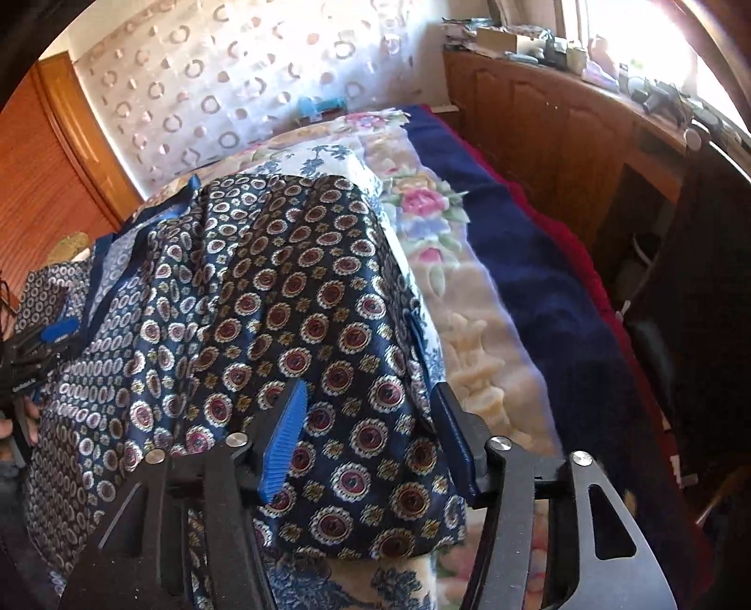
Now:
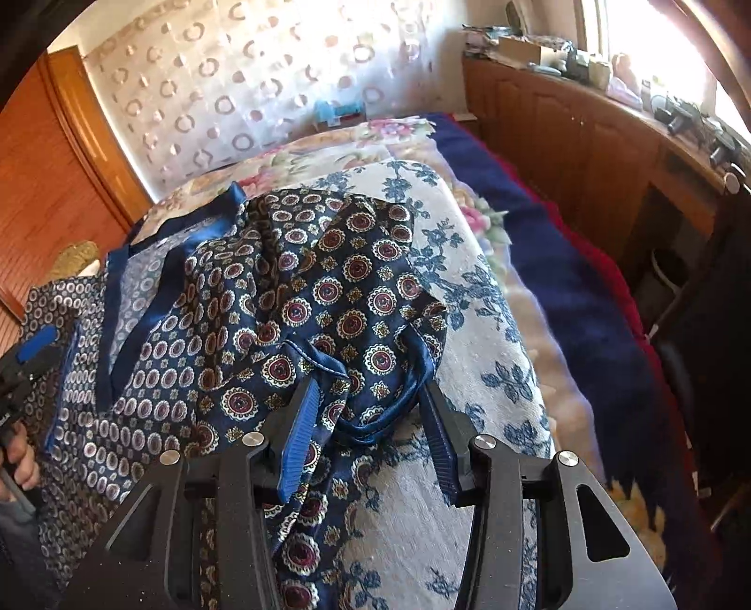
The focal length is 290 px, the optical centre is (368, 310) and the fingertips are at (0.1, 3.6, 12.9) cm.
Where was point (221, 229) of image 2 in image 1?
[179, 212]
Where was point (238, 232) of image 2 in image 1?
[186, 210]
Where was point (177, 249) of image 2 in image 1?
[145, 229]
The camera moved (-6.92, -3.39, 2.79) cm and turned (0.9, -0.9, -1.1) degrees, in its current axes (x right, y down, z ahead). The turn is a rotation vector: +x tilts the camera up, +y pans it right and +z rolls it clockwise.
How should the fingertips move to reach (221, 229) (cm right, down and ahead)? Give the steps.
Match in image 1: (179, 212)
Lens distortion: too large to triangulate
Estimated depth ≈ 22.9 cm
Right of the camera ≈ -13.1 cm
Down from the camera ≈ -7.3 cm
From the fingertips = (right, down, depth) − fingertips = (-13.1, -7.3, 22.9) − (0.1, 3.6, 12.9) = (-13.2, -10.9, 10.0) cm
Would closing now pinch that exact spot? no
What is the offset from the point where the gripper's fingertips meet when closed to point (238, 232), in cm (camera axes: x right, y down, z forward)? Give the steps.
Match in image 1: (186, 210)
Lens distortion: too large to triangulate
Estimated depth ≈ 21.4 cm
Right of the camera ≈ -10.6 cm
Down from the camera ≈ -6.4 cm
From the fingertips = (right, down, depth) − fingertips = (-10.6, -6.4, 21.4) − (0.1, 3.6, 12.9) = (-10.7, -10.0, 8.5) cm
Would closing now pinch that exact spot? no
